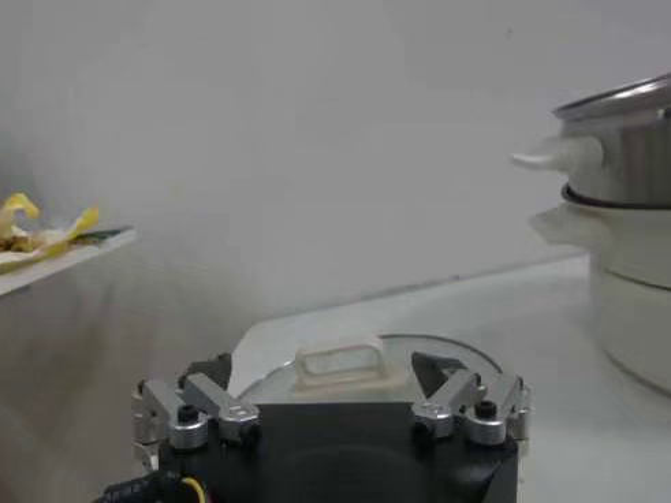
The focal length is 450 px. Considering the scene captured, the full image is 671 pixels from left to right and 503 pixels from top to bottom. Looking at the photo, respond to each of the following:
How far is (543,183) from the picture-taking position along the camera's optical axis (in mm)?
668

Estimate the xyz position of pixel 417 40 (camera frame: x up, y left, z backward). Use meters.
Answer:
(0.292, -0.112, -0.639)

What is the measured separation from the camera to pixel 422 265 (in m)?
0.72

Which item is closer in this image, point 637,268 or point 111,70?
point 637,268

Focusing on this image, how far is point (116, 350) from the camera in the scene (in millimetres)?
841

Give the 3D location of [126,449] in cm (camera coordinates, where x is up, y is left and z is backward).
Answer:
(-41.1, 43.6, -89.3)

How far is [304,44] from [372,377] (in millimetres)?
487

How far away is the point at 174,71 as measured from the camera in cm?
69.5

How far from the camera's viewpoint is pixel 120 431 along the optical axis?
88.5 cm

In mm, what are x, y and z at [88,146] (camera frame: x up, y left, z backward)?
(181, 429, -747)

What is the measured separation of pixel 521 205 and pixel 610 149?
0.36 m

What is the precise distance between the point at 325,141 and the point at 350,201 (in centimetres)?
9.9

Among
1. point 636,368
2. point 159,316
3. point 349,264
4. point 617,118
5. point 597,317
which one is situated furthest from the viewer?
point 159,316

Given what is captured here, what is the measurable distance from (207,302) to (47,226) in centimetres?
29.2

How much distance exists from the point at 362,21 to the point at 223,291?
47.7 cm

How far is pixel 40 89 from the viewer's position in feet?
2.40

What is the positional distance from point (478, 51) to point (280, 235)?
390 millimetres

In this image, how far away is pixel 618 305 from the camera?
14.49 inches

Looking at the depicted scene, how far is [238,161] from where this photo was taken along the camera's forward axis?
0.72m

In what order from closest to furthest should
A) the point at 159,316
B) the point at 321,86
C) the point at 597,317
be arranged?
the point at 597,317, the point at 321,86, the point at 159,316

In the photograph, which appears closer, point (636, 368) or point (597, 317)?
point (636, 368)

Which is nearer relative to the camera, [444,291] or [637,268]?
[637,268]

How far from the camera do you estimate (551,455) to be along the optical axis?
1.066 ft
